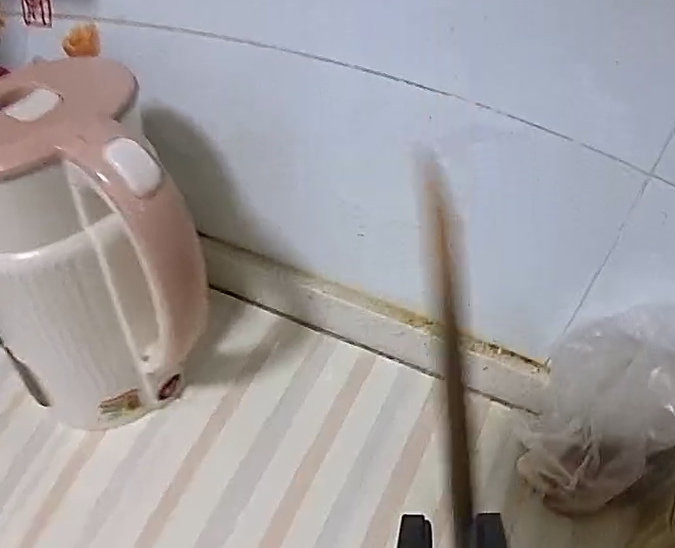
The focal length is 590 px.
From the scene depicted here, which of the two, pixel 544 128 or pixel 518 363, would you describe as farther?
pixel 518 363

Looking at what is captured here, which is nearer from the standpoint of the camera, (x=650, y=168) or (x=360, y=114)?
(x=650, y=168)

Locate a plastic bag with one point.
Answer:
(637, 389)

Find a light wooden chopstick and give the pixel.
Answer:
(449, 353)

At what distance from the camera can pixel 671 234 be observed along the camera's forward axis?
0.958 ft

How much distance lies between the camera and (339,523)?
0.364m

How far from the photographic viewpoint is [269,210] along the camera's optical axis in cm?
43.5

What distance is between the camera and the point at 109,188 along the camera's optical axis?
0.261m

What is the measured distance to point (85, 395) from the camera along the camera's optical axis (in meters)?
0.374

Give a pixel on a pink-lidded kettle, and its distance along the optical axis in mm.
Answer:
(76, 247), 299 mm

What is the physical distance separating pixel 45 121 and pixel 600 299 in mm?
347

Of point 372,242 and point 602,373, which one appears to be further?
point 372,242

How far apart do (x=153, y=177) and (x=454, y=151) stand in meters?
0.169

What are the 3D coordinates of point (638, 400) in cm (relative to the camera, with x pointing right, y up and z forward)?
(18.9, -7.6, 32.4)

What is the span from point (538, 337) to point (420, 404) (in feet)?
0.346

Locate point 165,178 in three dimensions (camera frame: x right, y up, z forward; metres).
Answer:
(-0.084, 0.048, 0.273)

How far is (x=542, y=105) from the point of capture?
0.938ft

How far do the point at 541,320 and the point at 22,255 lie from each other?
1.094ft

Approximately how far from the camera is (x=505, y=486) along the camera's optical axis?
1.262 feet

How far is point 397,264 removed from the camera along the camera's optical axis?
412 millimetres
